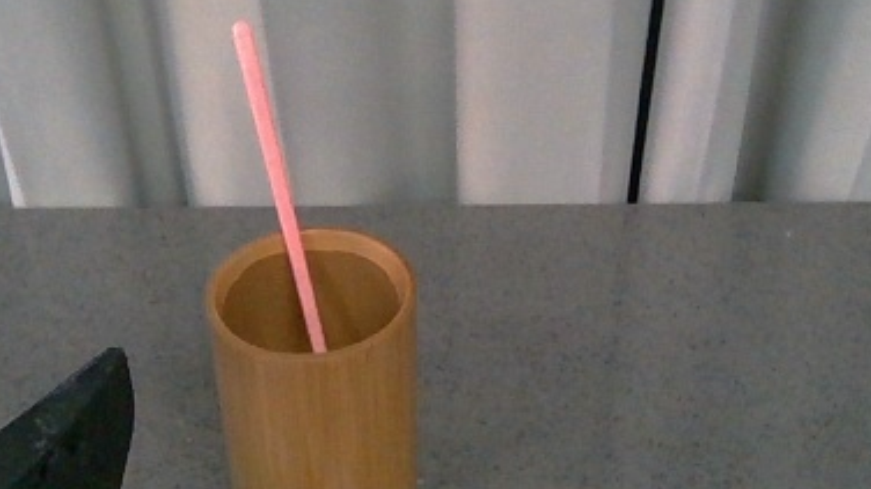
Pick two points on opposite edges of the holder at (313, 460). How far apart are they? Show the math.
Actual size ~ 7.6 cm
Edges: (221, 407), (415, 407)
Size in pixels = 415 - 221 = 194 px
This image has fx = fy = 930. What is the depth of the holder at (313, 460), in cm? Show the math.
Depth = focal length * actual size / size in pixels = 930 * 7.6 / 194 = 36.4 cm
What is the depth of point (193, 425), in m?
0.466
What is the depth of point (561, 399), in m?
0.481
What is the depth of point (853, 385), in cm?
49.0
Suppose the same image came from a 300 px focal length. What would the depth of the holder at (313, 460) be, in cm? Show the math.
Depth = focal length * actual size / size in pixels = 300 * 7.6 / 194 = 11.8 cm
